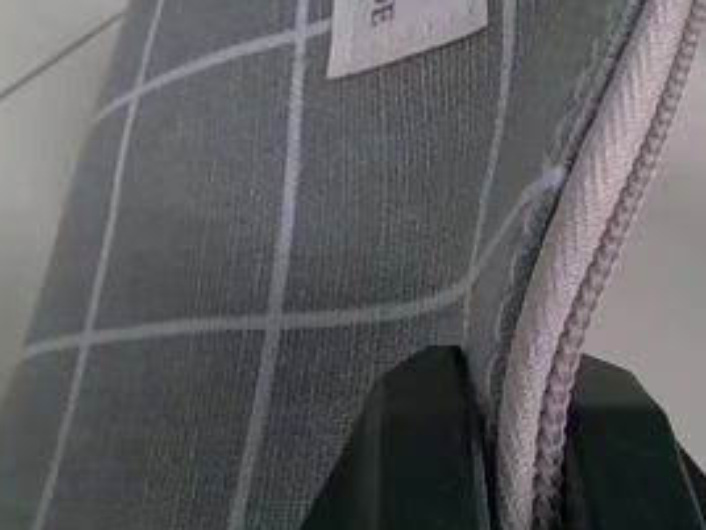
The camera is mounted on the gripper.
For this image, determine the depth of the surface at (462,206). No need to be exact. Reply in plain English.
The surface at (462,206) lies at roughly 113 millimeters from the camera.
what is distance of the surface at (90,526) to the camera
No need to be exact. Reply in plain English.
Seen from the camera, the surface at (90,526) lies at a depth of 141 millimeters.
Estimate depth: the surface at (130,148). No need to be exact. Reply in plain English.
From the viewpoint of this photo, the surface at (130,148) is 181 millimeters away.
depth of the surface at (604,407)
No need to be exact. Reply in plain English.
From where the picture was taken, the surface at (604,407) is about 72 millimeters away.
